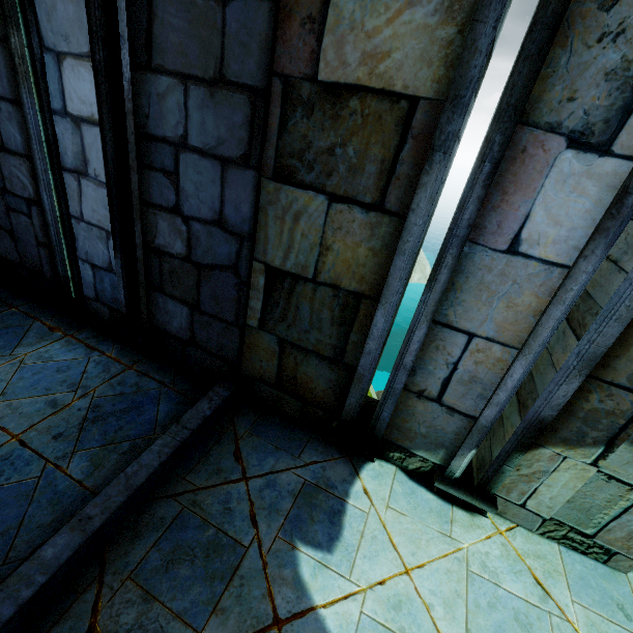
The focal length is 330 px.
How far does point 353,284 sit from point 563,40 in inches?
64.7

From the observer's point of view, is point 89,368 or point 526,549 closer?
point 526,549

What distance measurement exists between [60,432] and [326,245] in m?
2.61

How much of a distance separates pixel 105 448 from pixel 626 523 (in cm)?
396

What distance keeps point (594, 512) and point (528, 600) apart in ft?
2.62

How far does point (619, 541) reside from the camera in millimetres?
2491

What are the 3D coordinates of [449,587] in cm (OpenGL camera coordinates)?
(90, -185, -225)

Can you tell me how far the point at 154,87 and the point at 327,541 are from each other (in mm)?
3536

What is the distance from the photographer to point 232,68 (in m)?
2.19

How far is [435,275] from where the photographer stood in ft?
7.27

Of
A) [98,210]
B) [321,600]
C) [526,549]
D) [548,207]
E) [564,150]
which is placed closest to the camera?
[564,150]

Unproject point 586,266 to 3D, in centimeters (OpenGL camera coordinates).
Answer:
(150, 27, -186)

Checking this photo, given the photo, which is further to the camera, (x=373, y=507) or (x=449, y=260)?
(x=373, y=507)

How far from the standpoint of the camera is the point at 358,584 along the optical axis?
216cm

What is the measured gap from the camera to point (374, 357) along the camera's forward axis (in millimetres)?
2663

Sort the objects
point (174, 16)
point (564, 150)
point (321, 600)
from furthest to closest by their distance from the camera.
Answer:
point (174, 16) → point (321, 600) → point (564, 150)

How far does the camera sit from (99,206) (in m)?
3.15

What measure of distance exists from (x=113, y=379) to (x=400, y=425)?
2763 millimetres

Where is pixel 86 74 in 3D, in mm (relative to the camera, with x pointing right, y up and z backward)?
(-1827, 1923, -2630)

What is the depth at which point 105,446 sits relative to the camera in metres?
2.62

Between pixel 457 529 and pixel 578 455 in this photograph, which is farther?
pixel 457 529

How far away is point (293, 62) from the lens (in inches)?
81.2

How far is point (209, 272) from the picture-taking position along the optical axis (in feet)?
9.68
